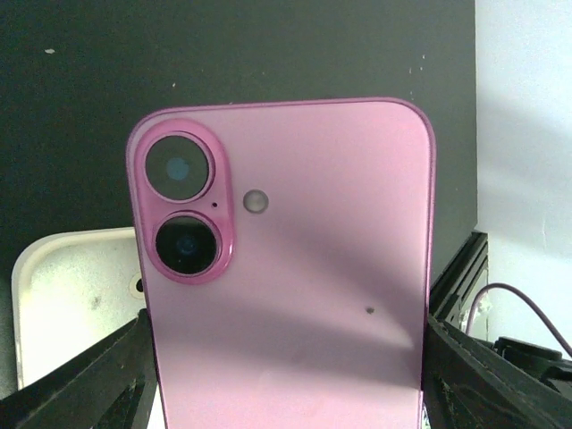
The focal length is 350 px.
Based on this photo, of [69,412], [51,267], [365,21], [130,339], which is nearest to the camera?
[69,412]

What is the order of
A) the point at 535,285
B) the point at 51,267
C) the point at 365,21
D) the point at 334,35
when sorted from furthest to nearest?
the point at 535,285, the point at 365,21, the point at 334,35, the point at 51,267

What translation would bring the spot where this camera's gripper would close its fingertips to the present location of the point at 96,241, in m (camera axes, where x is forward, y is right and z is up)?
(0.031, -0.070, 0.024)

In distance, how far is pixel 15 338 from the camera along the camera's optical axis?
0.115 m

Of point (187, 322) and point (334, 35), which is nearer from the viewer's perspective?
point (187, 322)

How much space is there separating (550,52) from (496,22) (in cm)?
9.2

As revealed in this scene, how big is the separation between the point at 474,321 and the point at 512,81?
40.5cm

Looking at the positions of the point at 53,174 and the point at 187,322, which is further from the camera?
the point at 53,174

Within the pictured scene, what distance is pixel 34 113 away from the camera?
0.115m

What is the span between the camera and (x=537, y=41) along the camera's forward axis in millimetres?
519

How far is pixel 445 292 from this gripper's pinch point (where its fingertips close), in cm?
45.2

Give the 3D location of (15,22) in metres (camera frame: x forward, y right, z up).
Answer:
(0.110, -0.085, 0.061)

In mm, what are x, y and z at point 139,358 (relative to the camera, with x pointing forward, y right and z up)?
(85, -36, -34)

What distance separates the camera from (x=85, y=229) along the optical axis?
129 mm

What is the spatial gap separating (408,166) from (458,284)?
52.1 cm

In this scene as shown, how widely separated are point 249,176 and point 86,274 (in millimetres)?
86

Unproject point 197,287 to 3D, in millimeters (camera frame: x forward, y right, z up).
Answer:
(84, -21, -17)

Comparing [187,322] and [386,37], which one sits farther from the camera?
[386,37]

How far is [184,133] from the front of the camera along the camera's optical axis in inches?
2.98

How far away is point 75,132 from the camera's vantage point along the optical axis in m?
0.124

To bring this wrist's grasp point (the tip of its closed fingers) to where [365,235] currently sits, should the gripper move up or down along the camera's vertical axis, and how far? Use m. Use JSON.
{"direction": "up", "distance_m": 0.029}

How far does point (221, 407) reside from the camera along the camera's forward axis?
9.0 centimetres

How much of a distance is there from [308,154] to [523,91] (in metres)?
0.625

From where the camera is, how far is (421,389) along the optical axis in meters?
0.090

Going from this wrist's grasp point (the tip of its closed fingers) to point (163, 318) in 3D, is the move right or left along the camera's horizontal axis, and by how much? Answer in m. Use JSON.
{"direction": "left", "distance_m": 0.031}

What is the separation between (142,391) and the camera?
86 mm

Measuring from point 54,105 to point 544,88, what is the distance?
2.121 ft
